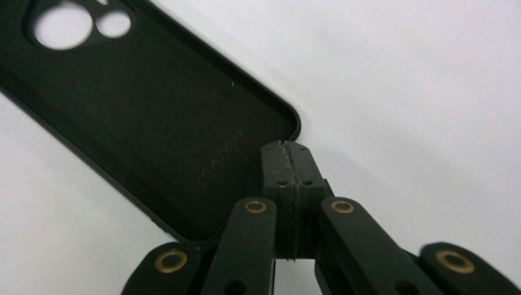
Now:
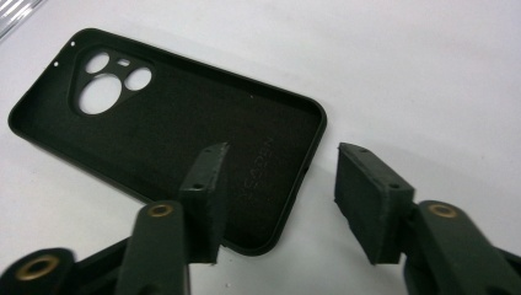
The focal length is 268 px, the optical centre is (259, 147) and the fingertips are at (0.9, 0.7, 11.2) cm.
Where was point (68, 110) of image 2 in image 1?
[19, 33]
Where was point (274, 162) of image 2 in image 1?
[237, 159]
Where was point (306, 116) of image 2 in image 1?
[281, 120]
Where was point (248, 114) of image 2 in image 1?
[224, 102]
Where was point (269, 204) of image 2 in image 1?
[222, 199]
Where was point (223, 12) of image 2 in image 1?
out of view
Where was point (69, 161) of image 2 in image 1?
[7, 95]
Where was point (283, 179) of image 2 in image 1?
[242, 178]
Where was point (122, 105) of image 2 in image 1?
[88, 48]
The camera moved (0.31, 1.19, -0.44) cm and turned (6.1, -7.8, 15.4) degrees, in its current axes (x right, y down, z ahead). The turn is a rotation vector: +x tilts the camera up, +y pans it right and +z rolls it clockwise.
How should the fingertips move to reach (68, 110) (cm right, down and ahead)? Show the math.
Match in image 1: (19, 33)
Lens distortion: small
With the camera's turn undone = (19, 33) rotated by (-6.1, 7.8, -15.4) degrees = (68, 129)
Shift in y = 129 - 110 = 19 px
Pixels from centre = 129 - 147 = -18 px
Depth = (focal length * move down - pixels from centre * move ahead) / shift = (268 * 1.19 - (-18) * (-0.44)) / 19 = (318.92 - 7.92) / 19 = 311 / 19 = 16.4 cm
Right of the camera ~ -11.9 cm
Down from the camera ~ -2.3 cm
Offset = (right, down, depth) - fingertips = (-11.9, -2.3, 16.4) - (0.9, 0.7, 11.2) = (-12.8, -3.0, 5.2) cm
If I closed now, would that point be between the fingertips? no
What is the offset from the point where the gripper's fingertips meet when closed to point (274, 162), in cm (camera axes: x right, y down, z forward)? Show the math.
Match in image 1: (237, 159)
Lens distortion: small
With the camera's turn undone = (237, 159) rotated by (-6.1, 7.8, -15.4) degrees = (281, 188)
Shift in y = 188 - 162 = 26 px
Pixels from centre = 188 - 147 = 41 px
Depth = (focal length * move down - pixels from centre * move ahead) / shift = (268 * 1.19 - 41 * (-0.44)) / 26 = (318.92 - (-18.04)) / 26 = 336.96 / 26 = 13.0 cm
Right of the camera = (x - centre x) * depth / focal length = (274 - 259) * 13.0 / 268 = 0.7 cm
Down from the camera = (y - centre y) * depth / focal length = (162 - 147) * 13.0 / 268 = 0.7 cm
Offset = (right, down, depth) - fingertips = (0.7, 0.7, 13.0) - (0.9, 0.7, 11.2) = (-0.2, 0.0, 1.8) cm
If I closed now, would that point be between the fingertips? no
